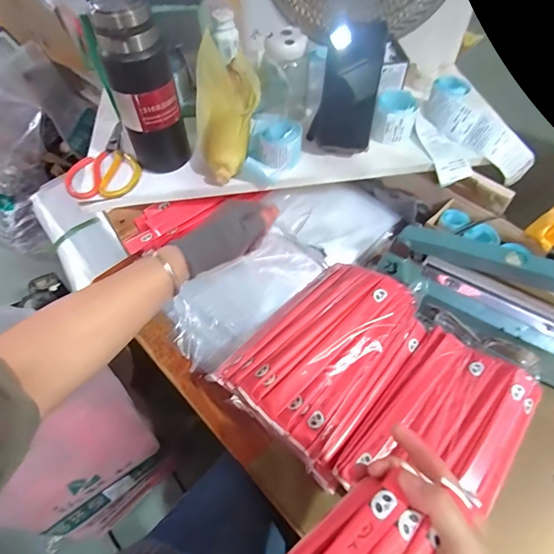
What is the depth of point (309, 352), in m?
0.444
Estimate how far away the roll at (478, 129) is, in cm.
60.8
